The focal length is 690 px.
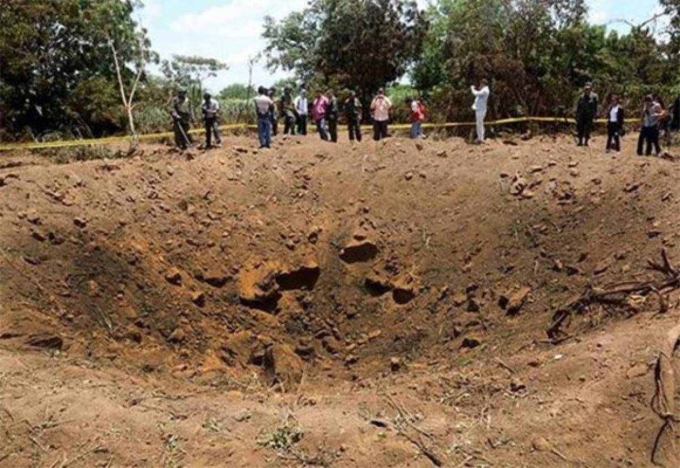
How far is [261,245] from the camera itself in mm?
10492

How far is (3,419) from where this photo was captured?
5355 mm

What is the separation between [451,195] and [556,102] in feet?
29.3

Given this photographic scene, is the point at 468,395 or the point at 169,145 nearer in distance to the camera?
the point at 468,395

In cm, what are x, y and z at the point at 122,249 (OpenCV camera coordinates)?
(-290, 20, 927)

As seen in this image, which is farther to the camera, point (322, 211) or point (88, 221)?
point (322, 211)

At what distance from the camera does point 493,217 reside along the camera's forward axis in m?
10.1

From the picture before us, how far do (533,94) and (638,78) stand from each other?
3082mm

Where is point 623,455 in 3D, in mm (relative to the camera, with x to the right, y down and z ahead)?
(2036, 1593, 4984)

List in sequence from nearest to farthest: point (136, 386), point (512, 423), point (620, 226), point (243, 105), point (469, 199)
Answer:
point (512, 423) < point (136, 386) < point (620, 226) < point (469, 199) < point (243, 105)

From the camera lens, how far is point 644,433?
16.7 ft

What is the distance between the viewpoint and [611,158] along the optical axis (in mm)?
10359

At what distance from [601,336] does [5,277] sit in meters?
6.28

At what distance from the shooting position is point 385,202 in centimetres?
1113

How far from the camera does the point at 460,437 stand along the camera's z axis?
5141mm

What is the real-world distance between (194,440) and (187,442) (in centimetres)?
6

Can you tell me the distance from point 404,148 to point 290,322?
3999mm

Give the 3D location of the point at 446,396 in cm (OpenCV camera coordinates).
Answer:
(89, 136, 583)

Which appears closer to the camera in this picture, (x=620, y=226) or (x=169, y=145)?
(x=620, y=226)

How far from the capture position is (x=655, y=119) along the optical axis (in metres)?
11.1

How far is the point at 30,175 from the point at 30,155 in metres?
5.69

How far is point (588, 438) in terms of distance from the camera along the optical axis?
5.06m

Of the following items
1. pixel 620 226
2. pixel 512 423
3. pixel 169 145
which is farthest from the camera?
pixel 169 145
